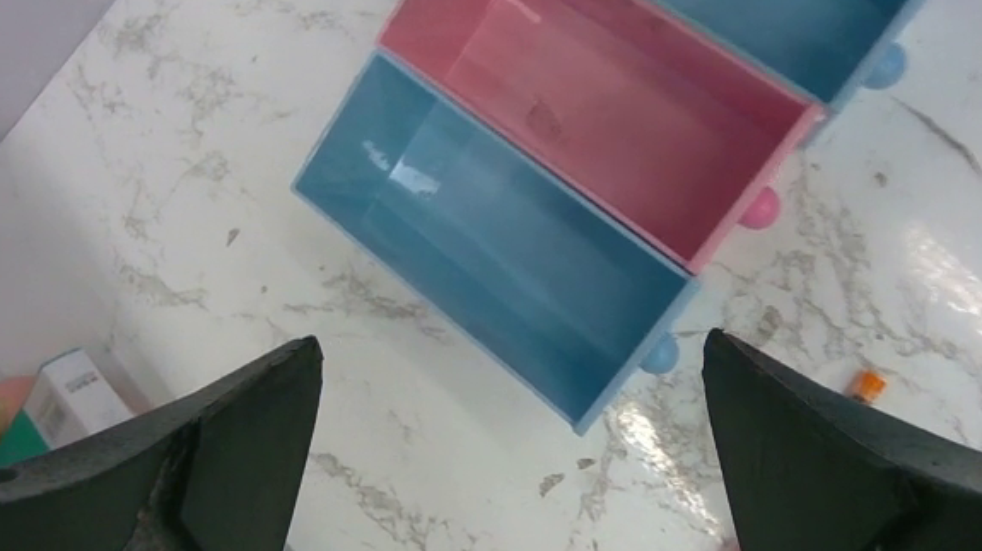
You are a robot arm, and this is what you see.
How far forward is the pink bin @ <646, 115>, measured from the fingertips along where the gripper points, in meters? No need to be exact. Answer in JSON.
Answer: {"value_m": 0.18}
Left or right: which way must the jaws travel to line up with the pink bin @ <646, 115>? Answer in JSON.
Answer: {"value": "right"}
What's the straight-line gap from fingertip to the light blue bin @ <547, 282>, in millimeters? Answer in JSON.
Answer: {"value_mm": 188}
